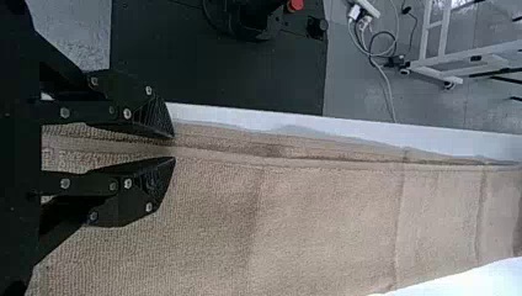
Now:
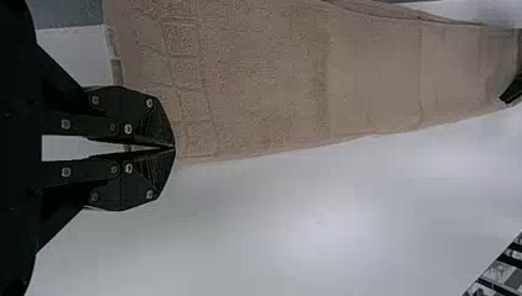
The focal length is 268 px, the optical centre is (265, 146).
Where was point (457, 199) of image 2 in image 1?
out of view
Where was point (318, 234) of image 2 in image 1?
out of view
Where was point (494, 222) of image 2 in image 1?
out of view
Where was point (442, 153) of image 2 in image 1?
out of view
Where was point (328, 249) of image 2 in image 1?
out of view
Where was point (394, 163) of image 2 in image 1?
out of view
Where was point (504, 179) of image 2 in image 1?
out of view
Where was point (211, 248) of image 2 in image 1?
out of view
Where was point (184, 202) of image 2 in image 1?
out of view
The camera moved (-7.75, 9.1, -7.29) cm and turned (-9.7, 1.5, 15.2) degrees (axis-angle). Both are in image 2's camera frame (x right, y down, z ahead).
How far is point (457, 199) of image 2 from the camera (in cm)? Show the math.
Same point in image 1: out of view, so can't triangulate
Estimated depth ≈ 52.2 cm
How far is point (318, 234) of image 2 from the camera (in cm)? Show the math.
Same point in image 1: out of view, so can't triangulate
Estimated depth ≈ 34.3 cm
